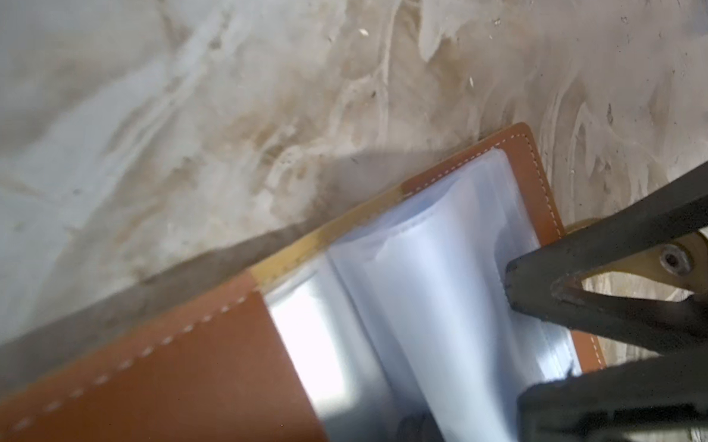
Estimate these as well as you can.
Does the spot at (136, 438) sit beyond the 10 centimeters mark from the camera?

no

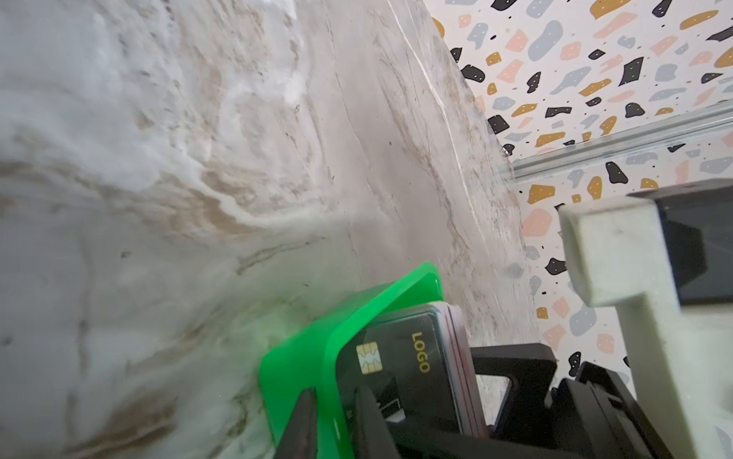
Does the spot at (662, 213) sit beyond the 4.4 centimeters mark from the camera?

yes

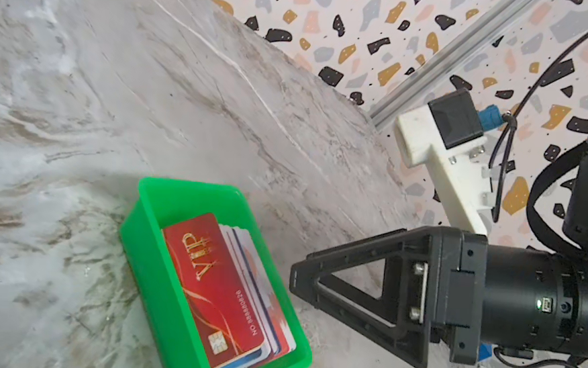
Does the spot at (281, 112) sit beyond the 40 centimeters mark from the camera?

yes

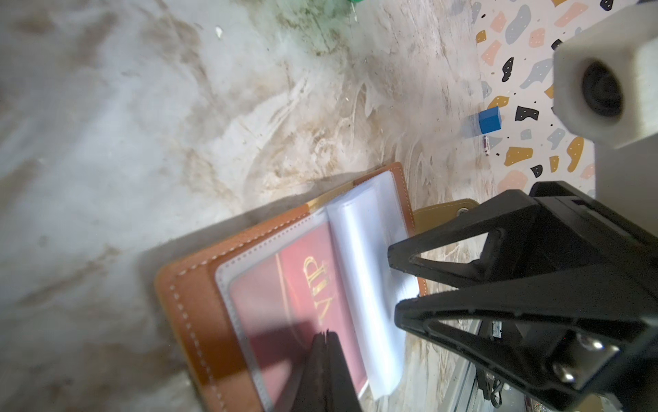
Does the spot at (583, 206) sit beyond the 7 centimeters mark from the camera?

yes

